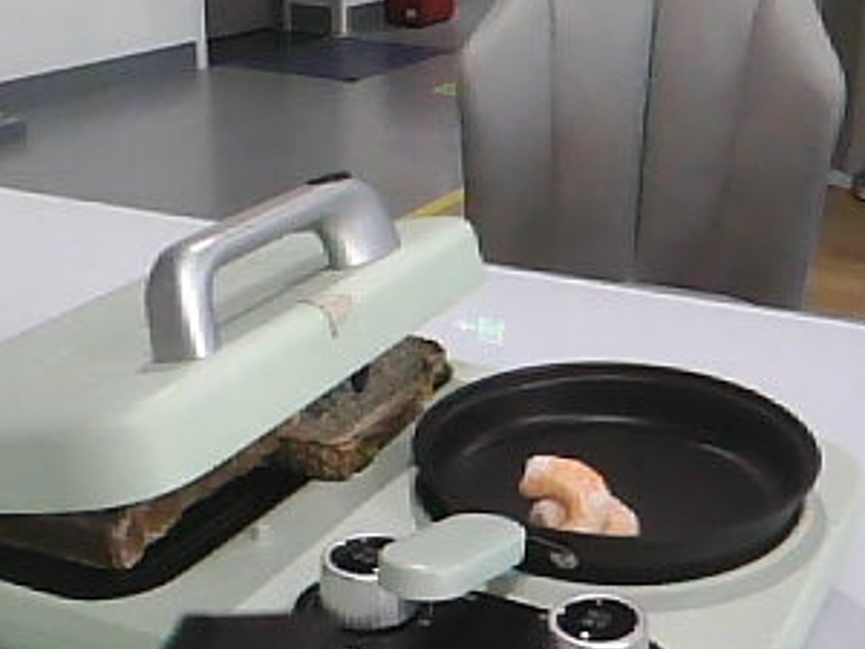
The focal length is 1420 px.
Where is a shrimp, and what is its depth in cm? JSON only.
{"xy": [569, 491], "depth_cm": 53.5}
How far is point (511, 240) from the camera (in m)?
1.846
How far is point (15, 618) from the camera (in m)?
0.496
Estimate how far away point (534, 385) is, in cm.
63.0
